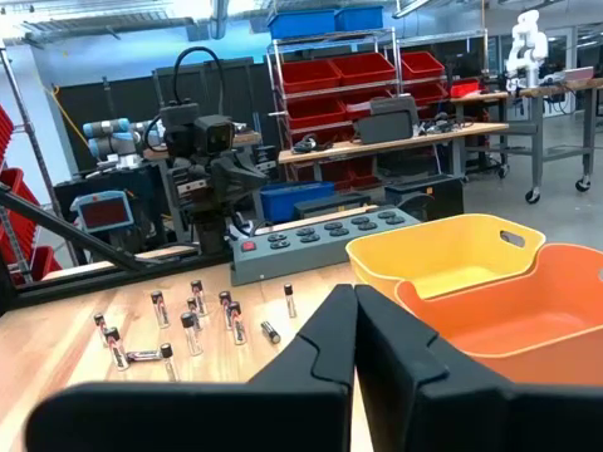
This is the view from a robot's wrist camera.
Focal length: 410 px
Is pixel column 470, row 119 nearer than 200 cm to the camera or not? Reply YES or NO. NO.
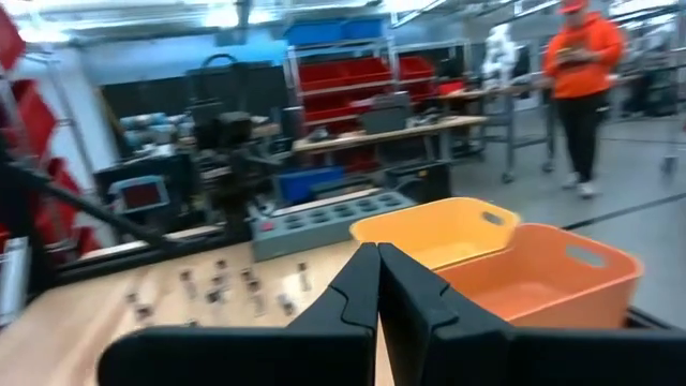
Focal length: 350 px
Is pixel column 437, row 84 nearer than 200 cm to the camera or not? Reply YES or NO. NO.
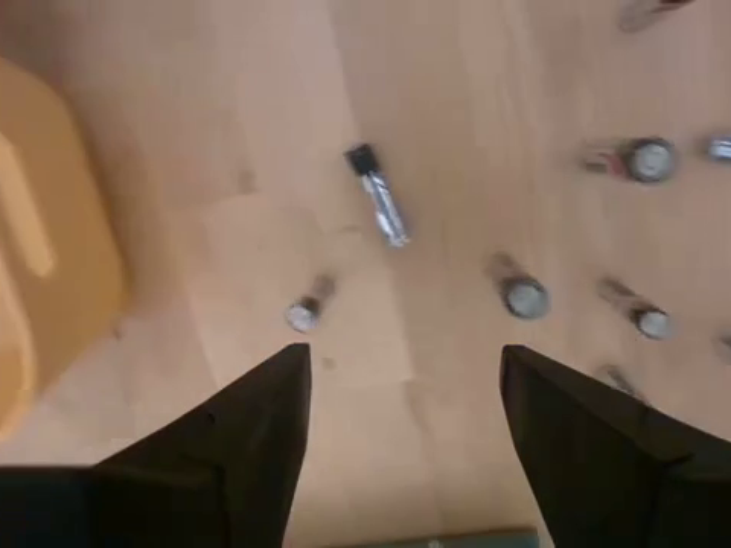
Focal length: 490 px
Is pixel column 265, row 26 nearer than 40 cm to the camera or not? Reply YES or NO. YES.
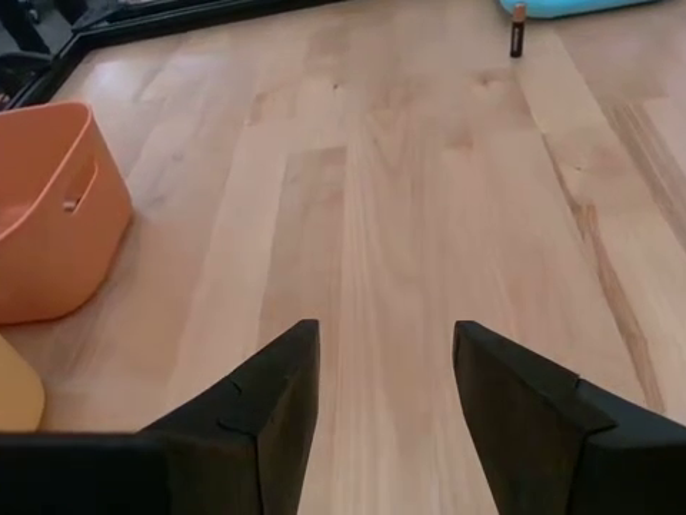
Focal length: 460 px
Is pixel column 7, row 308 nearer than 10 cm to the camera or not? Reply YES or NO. NO.
